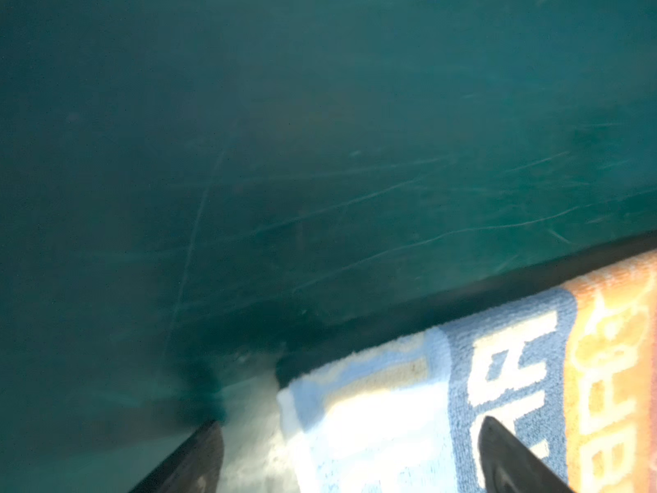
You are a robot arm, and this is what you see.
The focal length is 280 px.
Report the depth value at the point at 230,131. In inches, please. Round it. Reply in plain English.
The point at 230,131 is at a depth of 4in.

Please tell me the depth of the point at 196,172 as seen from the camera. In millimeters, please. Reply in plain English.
The depth of the point at 196,172 is 93mm.

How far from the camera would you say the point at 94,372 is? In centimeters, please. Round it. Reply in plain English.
From where the picture was taken, the point at 94,372 is about 9cm away.

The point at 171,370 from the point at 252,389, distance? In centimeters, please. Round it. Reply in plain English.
The distance separating the point at 171,370 and the point at 252,389 is roughly 3cm.

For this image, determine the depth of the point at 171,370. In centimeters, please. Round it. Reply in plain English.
The distance from the camera to the point at 171,370 is 10cm.

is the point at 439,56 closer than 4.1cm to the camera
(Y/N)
N

